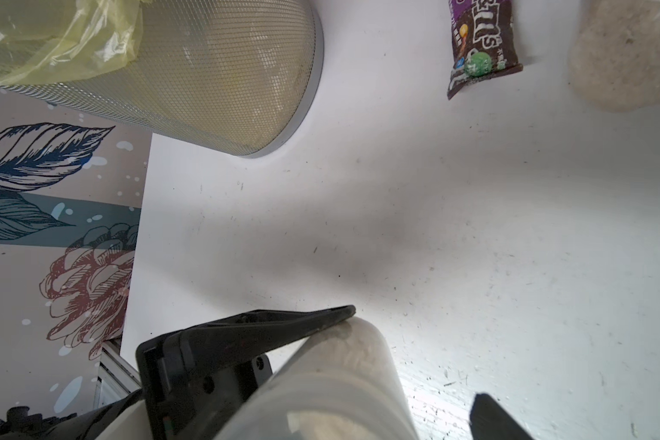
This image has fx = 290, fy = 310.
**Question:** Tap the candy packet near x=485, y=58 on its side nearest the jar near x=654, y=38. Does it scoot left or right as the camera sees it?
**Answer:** left

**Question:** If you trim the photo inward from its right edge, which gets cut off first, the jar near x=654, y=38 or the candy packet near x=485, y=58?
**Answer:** the jar

